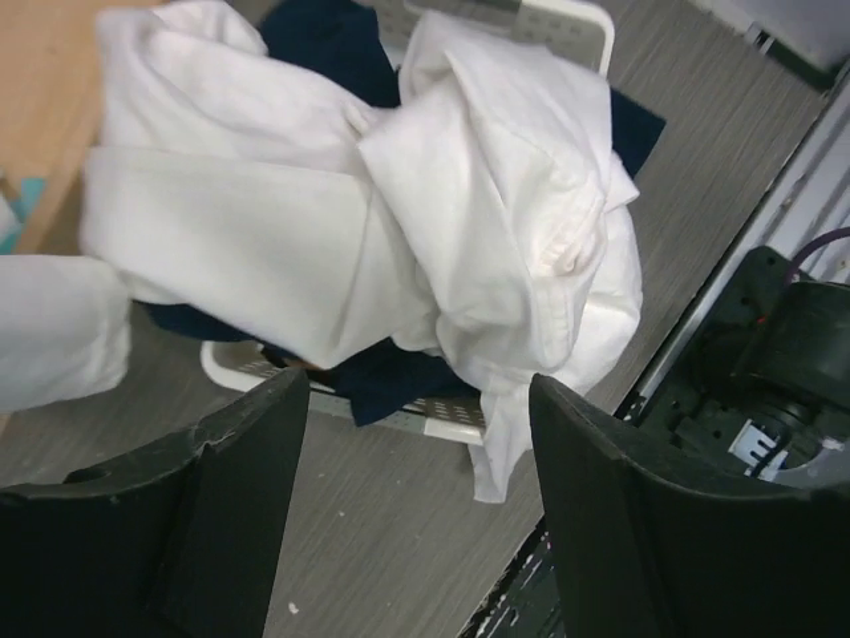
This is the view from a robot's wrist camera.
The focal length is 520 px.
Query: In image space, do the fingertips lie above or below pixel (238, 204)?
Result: In the image, the fingertips are below pixel (238, 204).
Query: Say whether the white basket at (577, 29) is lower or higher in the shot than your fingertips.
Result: In the shot, the white basket at (577, 29) appears higher than the fingertips.
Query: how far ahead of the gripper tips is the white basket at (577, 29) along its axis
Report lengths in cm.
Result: 29.0 cm along the approach axis.
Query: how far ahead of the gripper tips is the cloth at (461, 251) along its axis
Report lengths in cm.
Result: 8.8 cm along the approach axis.
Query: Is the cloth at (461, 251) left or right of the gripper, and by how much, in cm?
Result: About 1.8 cm right, I think.
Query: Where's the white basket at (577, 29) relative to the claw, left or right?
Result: I'd say right.
